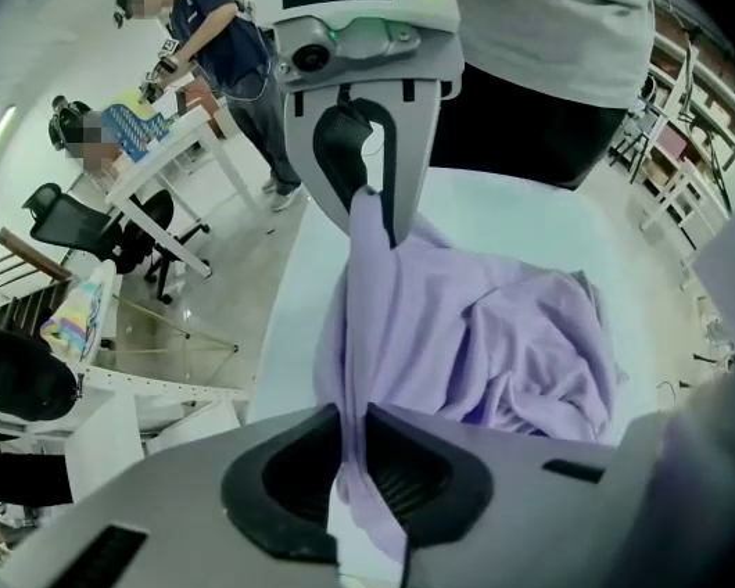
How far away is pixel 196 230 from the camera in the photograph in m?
1.239

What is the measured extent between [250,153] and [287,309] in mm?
2488

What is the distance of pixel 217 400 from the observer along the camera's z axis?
0.624 metres

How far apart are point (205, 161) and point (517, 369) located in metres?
3.270

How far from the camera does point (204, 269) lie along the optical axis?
1.109m

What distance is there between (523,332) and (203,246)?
1810 millimetres

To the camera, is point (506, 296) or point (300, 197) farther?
point (300, 197)

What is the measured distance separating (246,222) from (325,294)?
1.417m

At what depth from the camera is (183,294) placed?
111.1 cm

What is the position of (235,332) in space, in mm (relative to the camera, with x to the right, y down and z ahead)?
(-706, 202, 972)

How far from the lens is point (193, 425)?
23.46 inches

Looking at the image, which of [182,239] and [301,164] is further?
[182,239]

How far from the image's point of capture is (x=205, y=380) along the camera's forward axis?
85.9cm

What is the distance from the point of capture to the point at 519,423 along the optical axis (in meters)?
0.160

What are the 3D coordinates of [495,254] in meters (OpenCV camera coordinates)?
(0.177, -0.055, 0.267)

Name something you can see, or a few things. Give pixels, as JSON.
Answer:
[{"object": "cloth", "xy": [486, 347]}]

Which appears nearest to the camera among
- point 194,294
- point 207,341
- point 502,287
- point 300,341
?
point 502,287

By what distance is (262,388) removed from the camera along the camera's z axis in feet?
0.723
